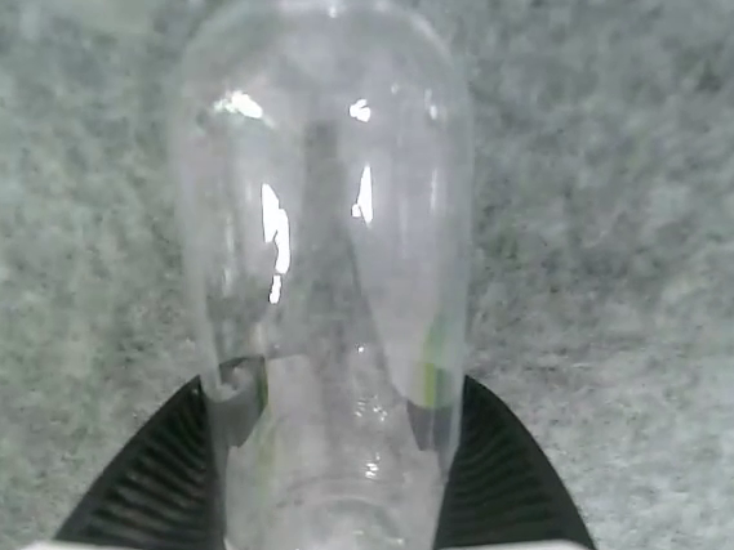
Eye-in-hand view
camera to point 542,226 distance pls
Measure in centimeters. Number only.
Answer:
11.2
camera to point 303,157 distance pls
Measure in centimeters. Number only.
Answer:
9.7
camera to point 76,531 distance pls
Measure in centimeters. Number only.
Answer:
8.0
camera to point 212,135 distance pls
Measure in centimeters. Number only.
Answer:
9.8
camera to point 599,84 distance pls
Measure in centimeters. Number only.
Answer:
10.1
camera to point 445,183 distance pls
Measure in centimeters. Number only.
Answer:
10.2
